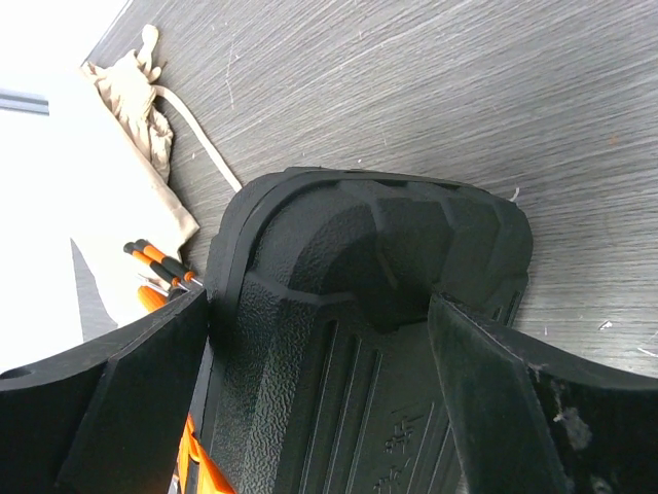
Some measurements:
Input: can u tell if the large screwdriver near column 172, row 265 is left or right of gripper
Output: Relative to the gripper, the large screwdriver near column 172, row 265 is on the left.
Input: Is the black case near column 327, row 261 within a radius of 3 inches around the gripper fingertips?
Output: yes
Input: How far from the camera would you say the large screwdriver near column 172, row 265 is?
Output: The photo places the large screwdriver near column 172, row 265 at a depth of 16.9 inches.
